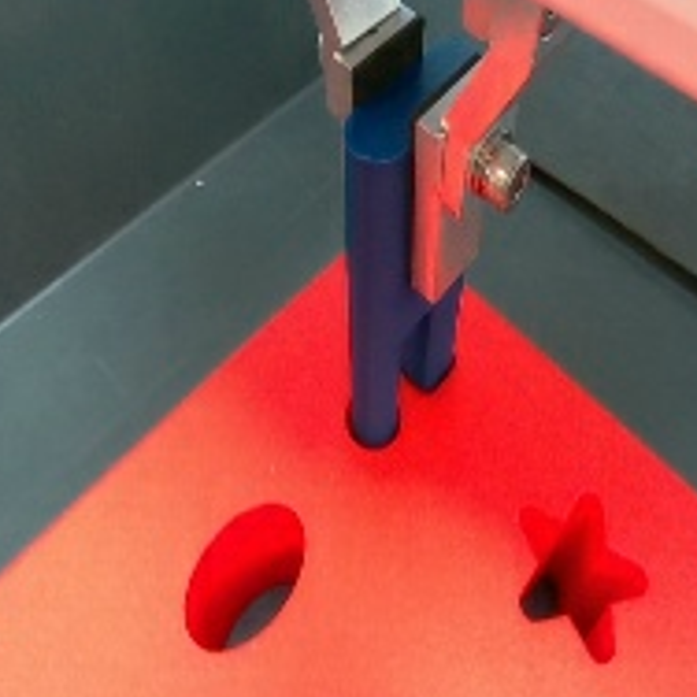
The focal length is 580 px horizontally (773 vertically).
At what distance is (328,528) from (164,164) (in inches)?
7.77

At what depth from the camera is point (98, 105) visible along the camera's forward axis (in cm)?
27.3

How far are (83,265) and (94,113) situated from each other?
54 mm

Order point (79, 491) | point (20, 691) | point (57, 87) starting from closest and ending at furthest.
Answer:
1. point (20, 691)
2. point (79, 491)
3. point (57, 87)

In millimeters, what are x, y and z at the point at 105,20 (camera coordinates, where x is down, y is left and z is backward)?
(-111, 109, -265)

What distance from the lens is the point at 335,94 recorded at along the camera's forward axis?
0.409ft

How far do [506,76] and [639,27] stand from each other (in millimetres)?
35

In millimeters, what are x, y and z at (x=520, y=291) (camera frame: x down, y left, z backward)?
(-21, -85, -280)

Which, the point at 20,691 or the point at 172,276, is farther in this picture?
the point at 172,276

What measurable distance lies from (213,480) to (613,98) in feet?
0.812

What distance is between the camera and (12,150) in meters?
0.255

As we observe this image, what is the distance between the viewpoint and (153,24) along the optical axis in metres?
0.280

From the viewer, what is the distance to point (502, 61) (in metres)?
0.099

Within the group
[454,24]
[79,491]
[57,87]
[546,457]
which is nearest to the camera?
[546,457]

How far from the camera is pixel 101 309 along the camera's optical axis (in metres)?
0.272

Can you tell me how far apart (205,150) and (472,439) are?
0.207 metres

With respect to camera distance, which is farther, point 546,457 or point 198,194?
point 198,194

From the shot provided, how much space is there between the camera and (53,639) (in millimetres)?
153

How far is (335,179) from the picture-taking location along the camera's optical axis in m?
0.318

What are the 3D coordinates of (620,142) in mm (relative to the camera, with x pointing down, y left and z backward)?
(-80, -141, -291)

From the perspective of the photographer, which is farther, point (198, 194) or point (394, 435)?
point (198, 194)

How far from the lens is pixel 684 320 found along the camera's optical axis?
0.271m

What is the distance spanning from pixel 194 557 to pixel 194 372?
102 millimetres
